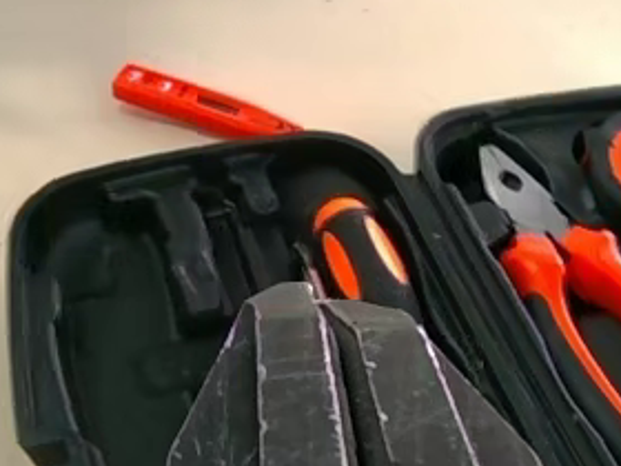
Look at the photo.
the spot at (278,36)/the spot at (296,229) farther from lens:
the spot at (278,36)
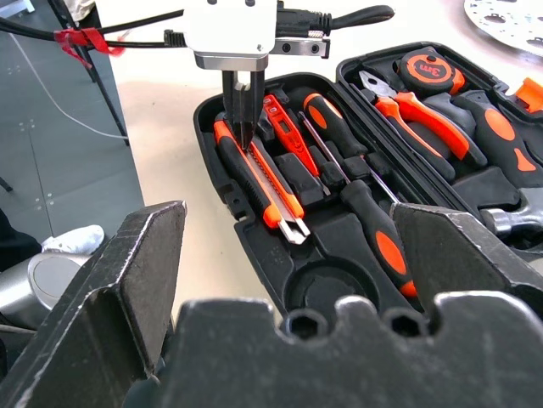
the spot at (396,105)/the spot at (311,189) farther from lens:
the spot at (396,105)
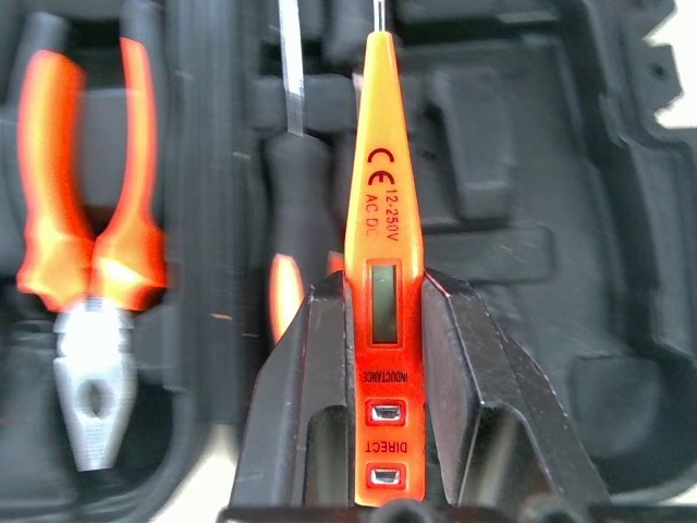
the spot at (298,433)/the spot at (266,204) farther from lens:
the spot at (266,204)
